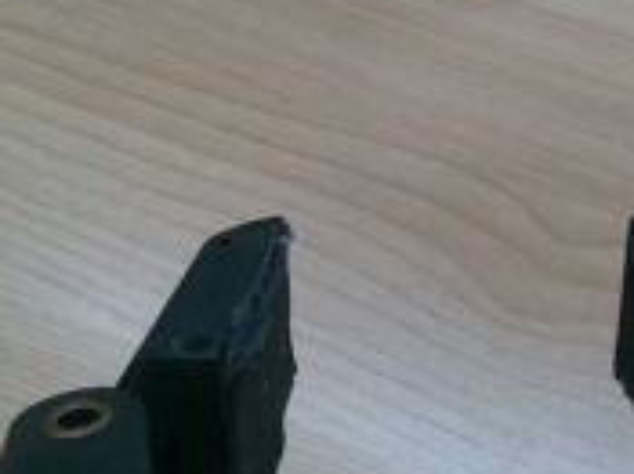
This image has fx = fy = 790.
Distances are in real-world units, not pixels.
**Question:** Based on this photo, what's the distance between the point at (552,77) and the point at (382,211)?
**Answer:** 7.2 centimeters

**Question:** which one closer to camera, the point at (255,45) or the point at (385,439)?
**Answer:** the point at (385,439)

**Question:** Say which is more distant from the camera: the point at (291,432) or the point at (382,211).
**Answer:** the point at (382,211)

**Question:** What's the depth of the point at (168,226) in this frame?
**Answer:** 22.2 centimeters

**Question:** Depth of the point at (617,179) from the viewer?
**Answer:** 21.1 centimeters

